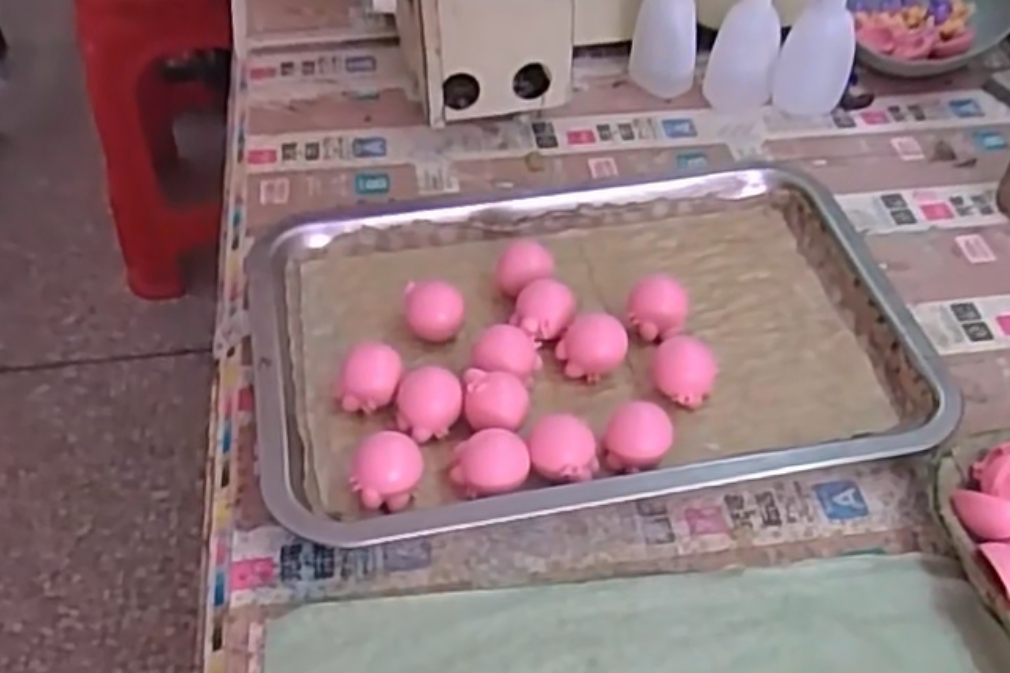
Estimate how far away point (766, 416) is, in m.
0.459
